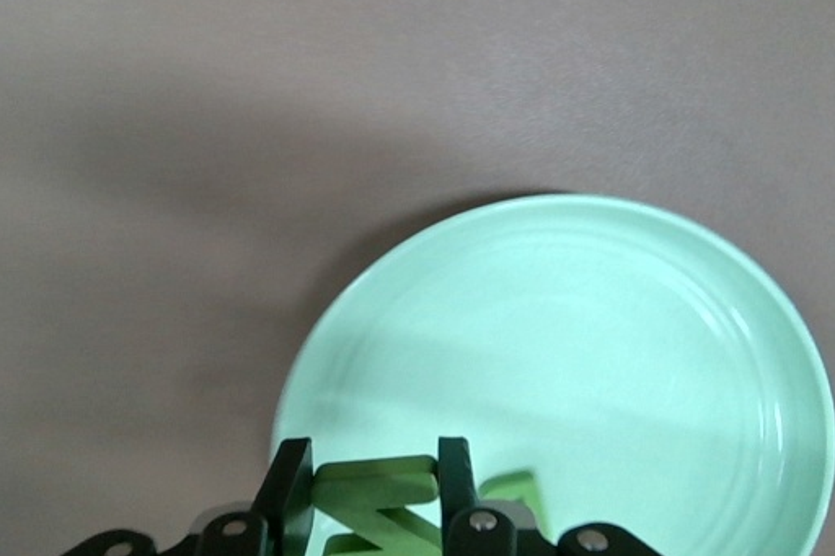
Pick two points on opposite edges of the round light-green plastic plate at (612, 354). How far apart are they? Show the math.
Actual size ≈ 18.0 cm
Edges: (349, 287), (834, 459)
Size in pixels = √((834 - 349)² + (459 - 287)²) = 515 px
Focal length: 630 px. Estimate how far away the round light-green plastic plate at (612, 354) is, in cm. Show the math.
Depth = focal length × actual size / size in pixels = 630 × 18.0 / 515 = 22.0 cm
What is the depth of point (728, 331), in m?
0.231
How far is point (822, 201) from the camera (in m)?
0.232
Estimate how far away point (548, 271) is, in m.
0.230
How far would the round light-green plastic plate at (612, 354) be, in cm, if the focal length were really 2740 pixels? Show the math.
Depth = focal length × actual size / size in pixels = 2740 × 18.0 / 515 = 95.8 cm
